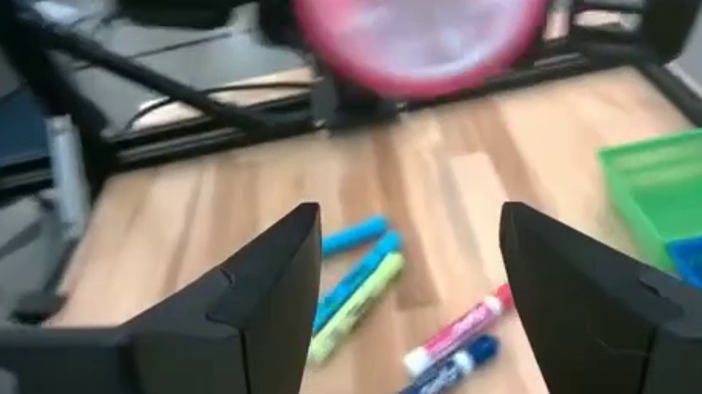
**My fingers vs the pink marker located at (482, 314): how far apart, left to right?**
right: 8.6 centimeters

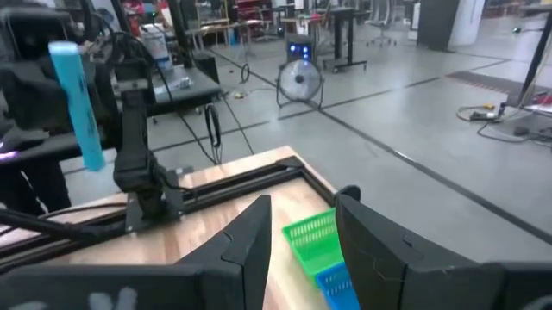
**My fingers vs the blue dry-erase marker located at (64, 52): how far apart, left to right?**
left: 19.3 centimeters

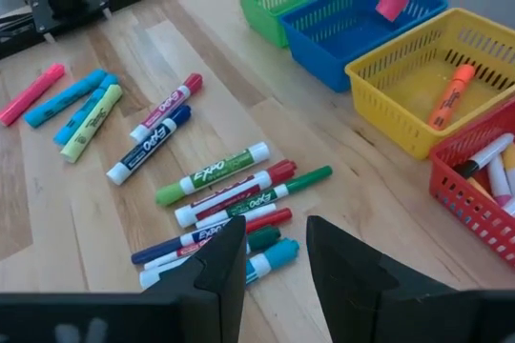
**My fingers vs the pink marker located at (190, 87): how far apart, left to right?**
left: 8.3 centimeters

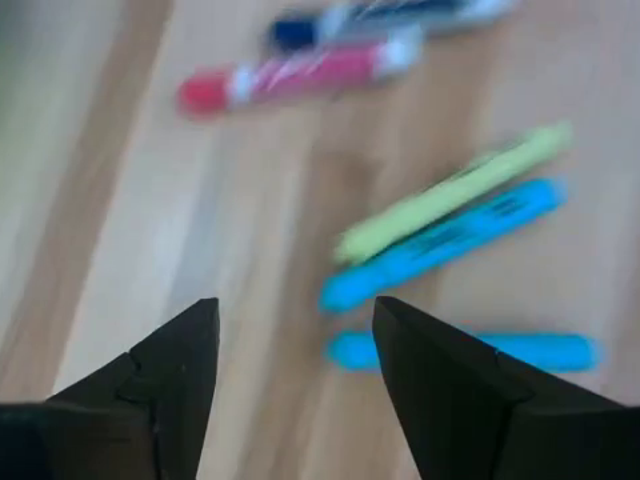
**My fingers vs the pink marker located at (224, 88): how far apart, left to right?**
left: 2.9 centimeters

